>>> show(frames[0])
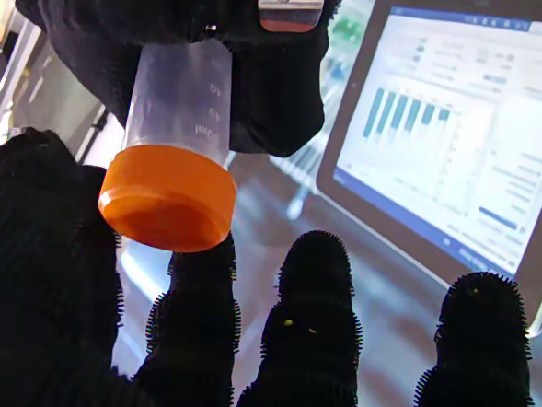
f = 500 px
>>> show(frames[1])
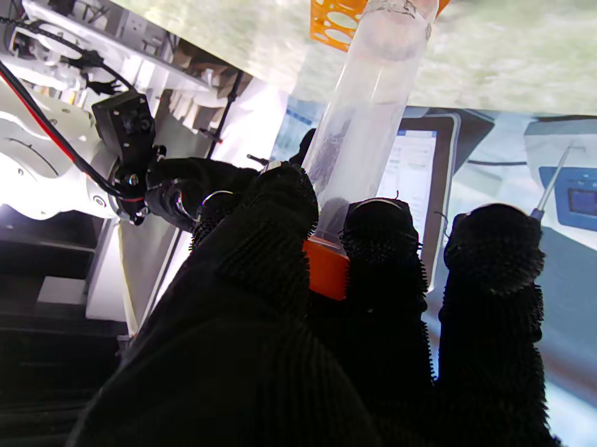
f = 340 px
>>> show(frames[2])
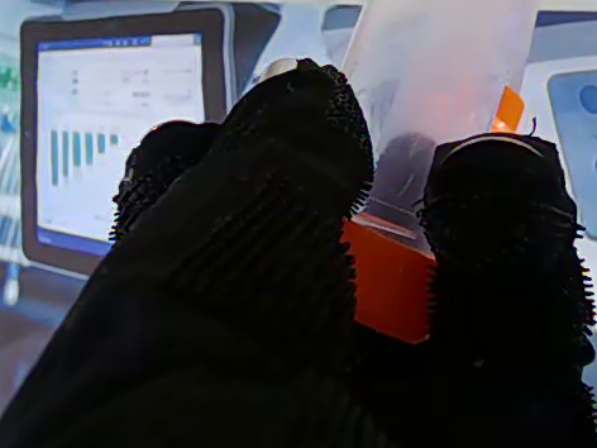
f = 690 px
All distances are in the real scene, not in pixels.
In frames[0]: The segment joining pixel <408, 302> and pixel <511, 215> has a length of 159 millimetres.
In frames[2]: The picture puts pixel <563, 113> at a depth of 635 millimetres.
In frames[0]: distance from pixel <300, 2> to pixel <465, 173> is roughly 629 millimetres
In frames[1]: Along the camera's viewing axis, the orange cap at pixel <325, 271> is 125 millimetres out.
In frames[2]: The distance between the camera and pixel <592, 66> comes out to 623 millimetres.
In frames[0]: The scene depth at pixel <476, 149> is 708 millimetres.
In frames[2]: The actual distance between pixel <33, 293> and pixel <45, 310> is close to 35 millimetres.
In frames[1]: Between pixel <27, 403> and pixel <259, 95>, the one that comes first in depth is pixel <259, 95>.
